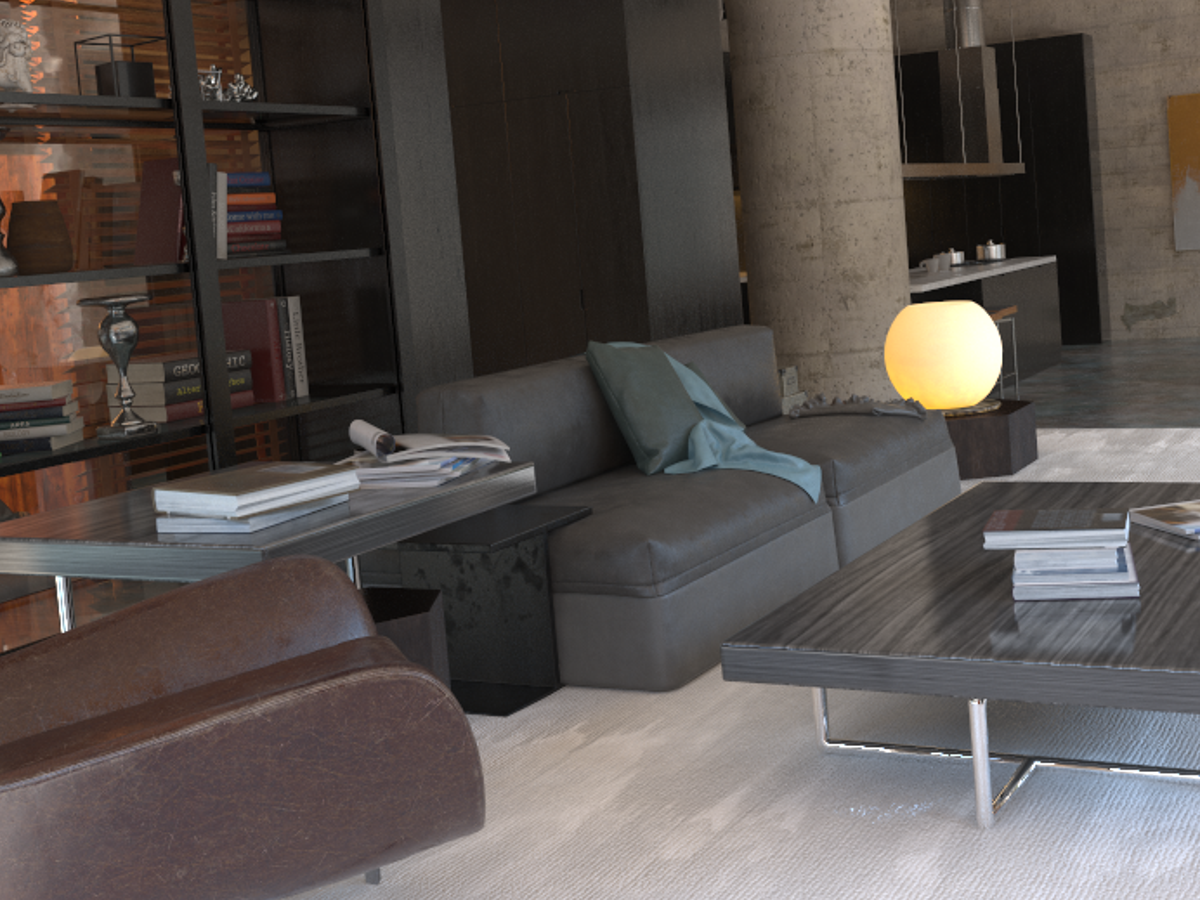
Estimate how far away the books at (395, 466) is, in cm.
321.9
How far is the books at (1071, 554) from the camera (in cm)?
294.6
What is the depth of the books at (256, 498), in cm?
285.2
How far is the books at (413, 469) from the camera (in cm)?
322.6
